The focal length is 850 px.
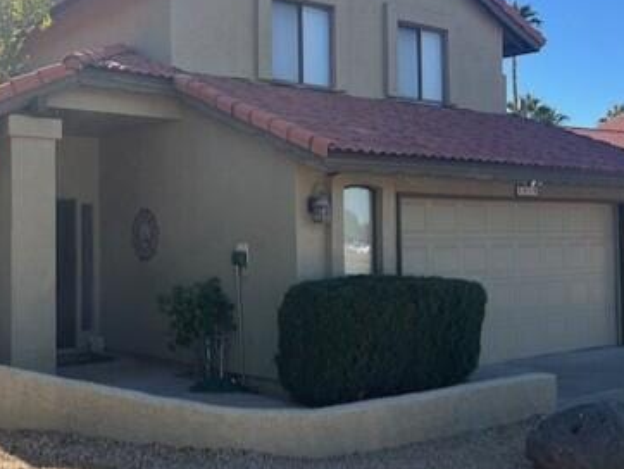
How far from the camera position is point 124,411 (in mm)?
7946

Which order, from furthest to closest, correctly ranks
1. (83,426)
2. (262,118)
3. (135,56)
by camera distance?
(135,56) > (262,118) > (83,426)

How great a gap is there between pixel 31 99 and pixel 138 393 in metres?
4.37

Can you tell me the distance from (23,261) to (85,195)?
3819 mm

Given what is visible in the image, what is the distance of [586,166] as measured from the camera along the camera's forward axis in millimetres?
13464

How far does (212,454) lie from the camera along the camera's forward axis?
7.70 metres

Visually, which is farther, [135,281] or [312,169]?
[135,281]

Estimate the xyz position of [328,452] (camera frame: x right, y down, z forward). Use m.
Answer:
(0.15, 2.07, 8.07)

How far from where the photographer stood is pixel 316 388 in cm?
963

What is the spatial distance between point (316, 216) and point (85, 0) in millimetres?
6929

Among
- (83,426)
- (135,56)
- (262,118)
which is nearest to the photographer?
(83,426)

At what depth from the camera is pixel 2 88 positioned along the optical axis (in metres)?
10.0

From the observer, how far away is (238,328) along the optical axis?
11465 millimetres

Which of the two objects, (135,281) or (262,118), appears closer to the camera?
(262,118)

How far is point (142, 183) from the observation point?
43.2 feet

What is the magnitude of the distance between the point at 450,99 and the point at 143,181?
640cm

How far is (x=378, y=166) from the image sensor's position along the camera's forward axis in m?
10.5

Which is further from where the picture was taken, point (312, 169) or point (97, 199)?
point (97, 199)

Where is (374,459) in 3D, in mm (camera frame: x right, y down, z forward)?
(584, 2112, 8032)

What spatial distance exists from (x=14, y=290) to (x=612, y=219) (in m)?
10.6

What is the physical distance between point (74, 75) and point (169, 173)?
239cm

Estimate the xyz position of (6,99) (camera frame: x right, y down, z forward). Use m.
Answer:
(-3.73, -1.65, 10.07)

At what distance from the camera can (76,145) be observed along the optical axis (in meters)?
14.0
